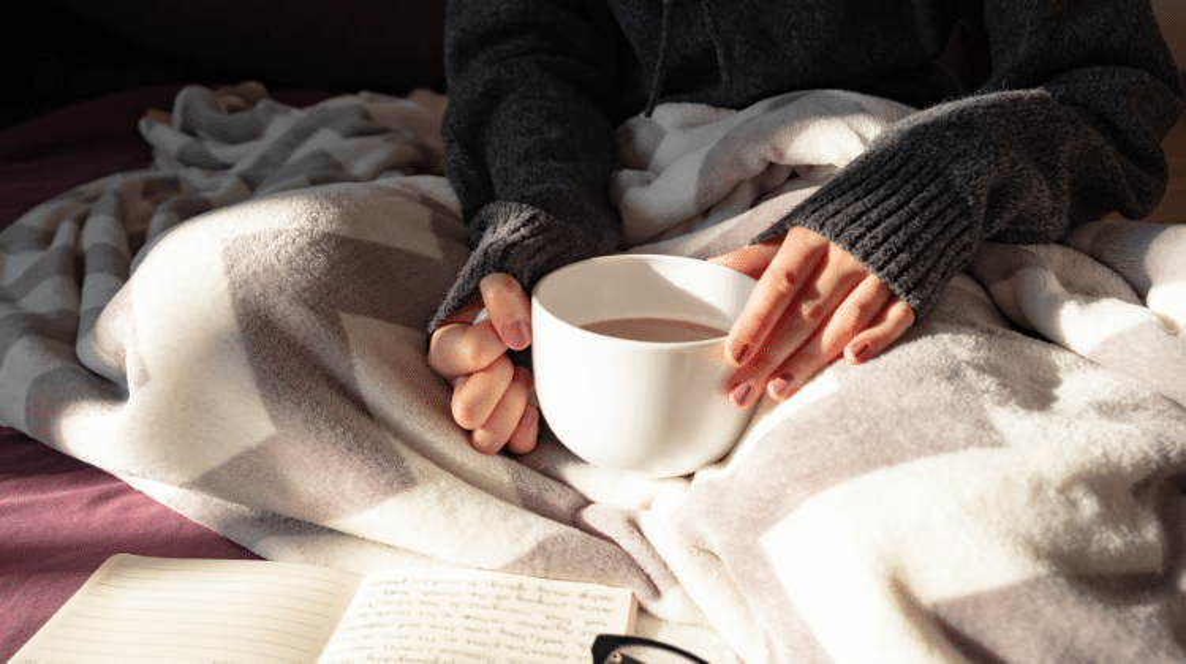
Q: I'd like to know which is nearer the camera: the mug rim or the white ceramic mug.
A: white ceramic mug
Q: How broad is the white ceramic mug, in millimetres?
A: 109
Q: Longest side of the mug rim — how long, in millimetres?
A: 114
